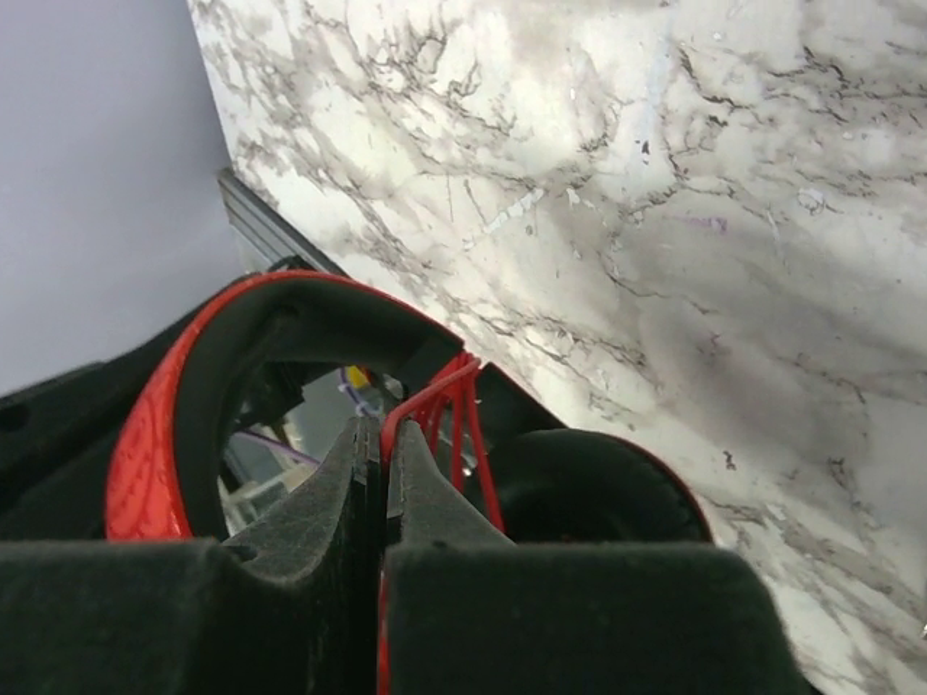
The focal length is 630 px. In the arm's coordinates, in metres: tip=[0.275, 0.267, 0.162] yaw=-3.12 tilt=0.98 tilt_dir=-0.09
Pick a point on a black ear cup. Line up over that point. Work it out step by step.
Black ear cup: at (590, 491)
Where the gripper would land: (767, 227)
Gap right in the image: about 0.020 m (measured parallel to the ground, though from here the point appears left of the landing spot)
Gap up in the image: about -0.052 m
Image right, in the arm's axes = (cos(yaw), sin(yaw)) = (cos(-3.12), sin(-3.12)) = (-1.000, -0.022)
Image up, in the arm's axes = (-sin(yaw), cos(yaw)) = (0.022, -1.000)
Move = gap right * image right + gap up * image up = 0.020 * (-1.000, -0.022) + (-0.052) * (0.022, -1.000) = (-0.021, 0.052) m
Target = tip + move = (0.275, 0.267) + (-0.021, 0.052) = (0.254, 0.319) m
Distance to move = sqrt((-0.021)^2 + 0.052^2) = 0.056 m
Lined up to begin with (within 0.02 m)? 0.056 >= 0.02, so no
